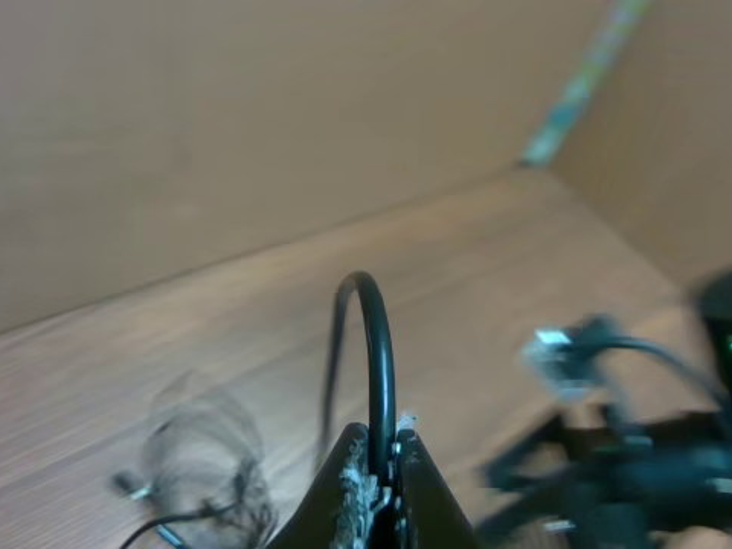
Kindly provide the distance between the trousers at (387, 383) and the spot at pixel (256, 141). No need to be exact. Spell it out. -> no trousers in view
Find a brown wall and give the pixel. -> (205, 138)
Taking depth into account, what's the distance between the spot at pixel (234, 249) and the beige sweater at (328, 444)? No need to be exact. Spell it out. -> not visible
